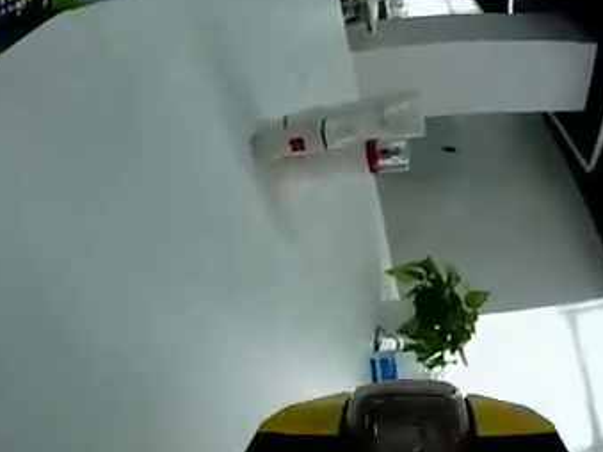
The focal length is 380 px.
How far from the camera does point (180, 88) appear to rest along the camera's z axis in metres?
0.277

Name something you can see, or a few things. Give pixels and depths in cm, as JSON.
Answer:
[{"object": "white table", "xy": [118, 255], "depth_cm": 20.8}, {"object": "potted plant", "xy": [429, 308], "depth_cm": 116.2}]

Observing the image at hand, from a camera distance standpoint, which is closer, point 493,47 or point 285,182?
point 285,182

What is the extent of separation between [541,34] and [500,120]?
54.47 inches

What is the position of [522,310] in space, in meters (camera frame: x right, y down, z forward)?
(1.644, 0.664, 2.444)

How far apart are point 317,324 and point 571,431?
2513mm

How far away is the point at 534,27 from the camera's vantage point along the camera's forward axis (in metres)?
2.322

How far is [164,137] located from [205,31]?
0.123 m

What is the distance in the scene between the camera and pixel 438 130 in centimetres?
363.0

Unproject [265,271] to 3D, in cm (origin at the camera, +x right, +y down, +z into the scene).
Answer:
(-4.0, 5.0, 41.6)

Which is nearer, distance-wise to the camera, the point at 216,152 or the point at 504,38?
the point at 216,152

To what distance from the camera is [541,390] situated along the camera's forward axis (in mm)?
2063

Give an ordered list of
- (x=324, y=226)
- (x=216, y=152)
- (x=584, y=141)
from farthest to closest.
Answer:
1. (x=584, y=141)
2. (x=324, y=226)
3. (x=216, y=152)

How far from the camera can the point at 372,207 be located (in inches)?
53.40

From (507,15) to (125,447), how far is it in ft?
11.684

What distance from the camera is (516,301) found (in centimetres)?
250.0

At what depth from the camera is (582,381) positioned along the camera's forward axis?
1982 mm

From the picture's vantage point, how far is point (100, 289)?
0.191 meters
